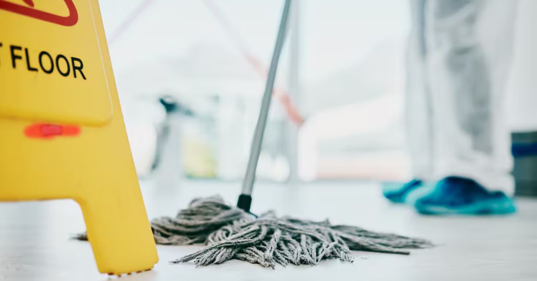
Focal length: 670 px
- Pick the farther one: the gray mop head at (267, 236) or the blue object in background at (463, 199).
= blue object in background
- I'm wondering how far the blue object in background at (463, 199) is from the gray mop head at (267, 236). Report lengths in meters. Leave out the unit.
= 0.79
